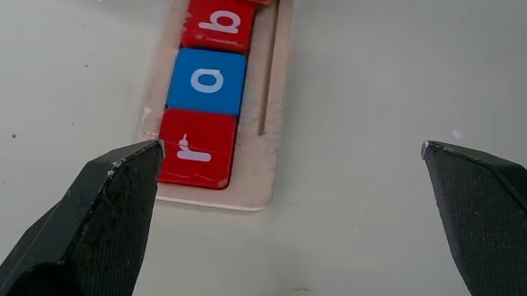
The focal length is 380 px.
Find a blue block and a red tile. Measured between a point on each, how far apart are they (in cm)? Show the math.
Blue block: at (207, 82), depth ≈ 16.3 cm
Red tile: at (219, 21), depth ≈ 17.5 cm
Gap in the image plane ≈ 3.0 cm
Depth gap = 17.5 - 16.3 = 1.2 cm
Distance = sqrt(gap in the image plane^2 + depth gap^2) = sqrt(3.0^2 + 1.2^2) = 3.2 cm
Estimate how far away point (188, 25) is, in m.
0.173
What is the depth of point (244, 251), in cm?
14.5
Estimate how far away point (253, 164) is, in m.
0.155
